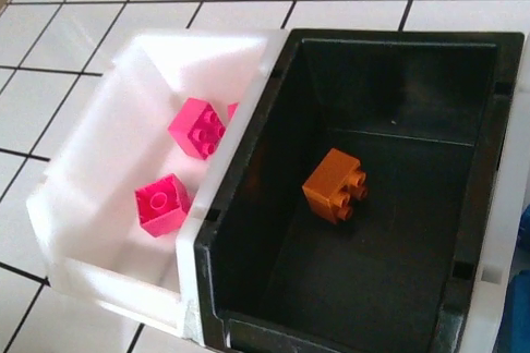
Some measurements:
To crop this photo so the orange lego at 336,183 stays in but the pink lego at 161,199 is cut off, which side should I trim from, right or left?
[A] right [B] left
-> B
To carry the pink lego at 161,199 over to the orange lego at 336,183, should the arm head toward the right side of the frame?
[A] no [B] yes
-> B
To keep a napkin apart from the black container at 354,303, which side of the photo, right or left, should it be placed on?
[A] left [B] right
-> A
Should the robot plan a wider path for the pink lego at 161,199 than for the black container at 354,303?
[A] yes [B] no
-> B
Would a sticker reading 'bigger of the pair' be misplaced if it went on the black container at 354,303 rather than the pink lego at 161,199?
[A] no [B] yes
-> A
